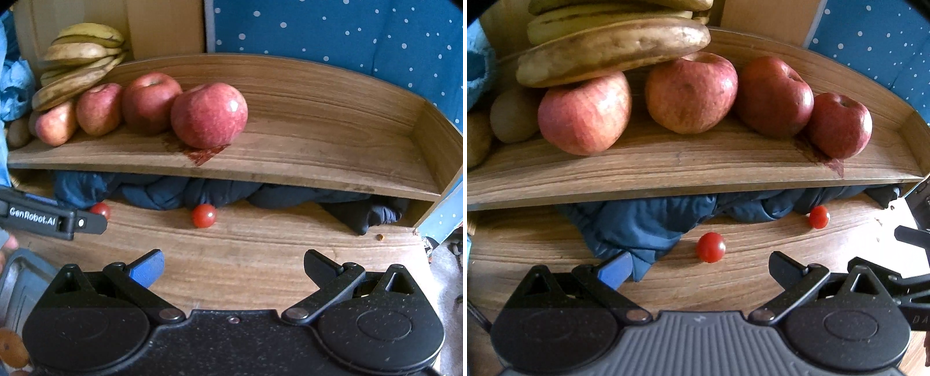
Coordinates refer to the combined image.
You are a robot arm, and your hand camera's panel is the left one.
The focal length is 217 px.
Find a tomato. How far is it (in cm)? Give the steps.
Pixel: (204, 215)
Endpoints: (191, 215), (216, 215)
Apparent size = 216 - 191 = 25 px
Actual size ≈ 2.5 cm
Distance from the camera = focal length · actual size / apparent size = 217 · 2.5 / 25 = 21.7 cm
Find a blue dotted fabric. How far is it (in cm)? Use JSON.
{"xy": [362, 34], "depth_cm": 15.3}
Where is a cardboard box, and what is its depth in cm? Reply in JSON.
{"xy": [162, 25], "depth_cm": 17.6}
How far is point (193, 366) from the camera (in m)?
0.037
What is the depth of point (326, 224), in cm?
22.3
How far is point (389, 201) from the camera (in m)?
0.197
